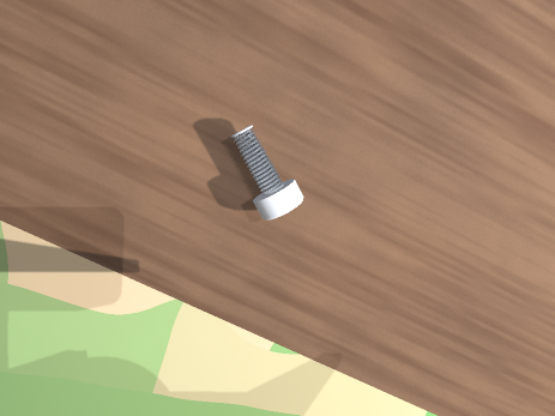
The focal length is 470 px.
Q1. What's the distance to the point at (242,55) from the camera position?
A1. 18.7 centimetres.

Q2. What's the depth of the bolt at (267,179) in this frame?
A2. 18.4 centimetres.

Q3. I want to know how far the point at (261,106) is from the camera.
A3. 19.1 centimetres.

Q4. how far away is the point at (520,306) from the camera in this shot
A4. 21.0 centimetres.

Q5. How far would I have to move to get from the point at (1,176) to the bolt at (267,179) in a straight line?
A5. 11.1 centimetres.

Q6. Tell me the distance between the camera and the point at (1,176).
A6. 20.0 centimetres.

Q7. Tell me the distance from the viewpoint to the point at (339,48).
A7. 18.6 centimetres.

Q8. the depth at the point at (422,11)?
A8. 18.2 centimetres.

